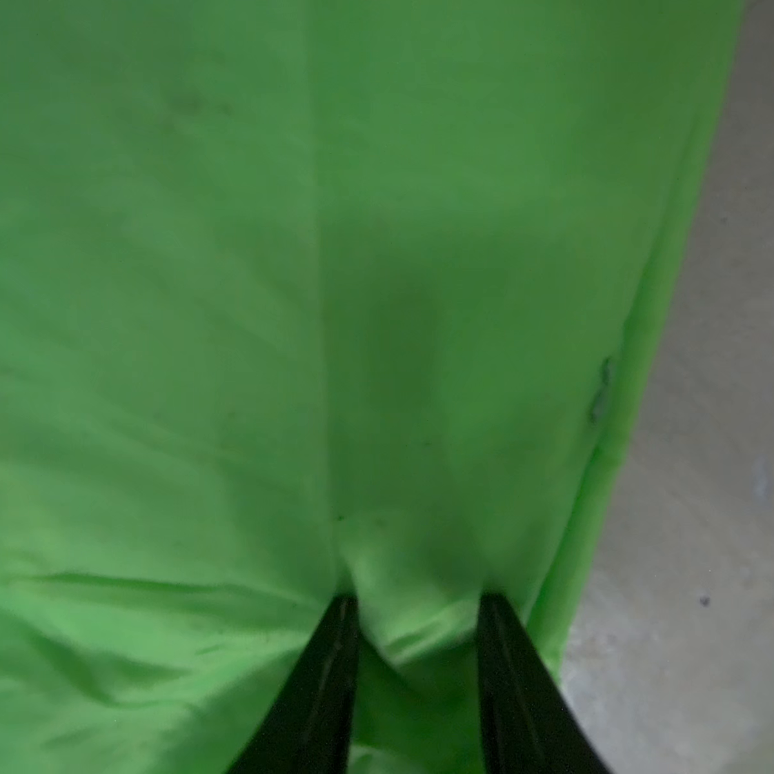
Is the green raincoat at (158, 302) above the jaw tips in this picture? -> yes
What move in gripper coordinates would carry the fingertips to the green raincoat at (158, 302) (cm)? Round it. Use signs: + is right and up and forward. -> [-5, 6, 2]
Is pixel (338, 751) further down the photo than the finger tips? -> yes
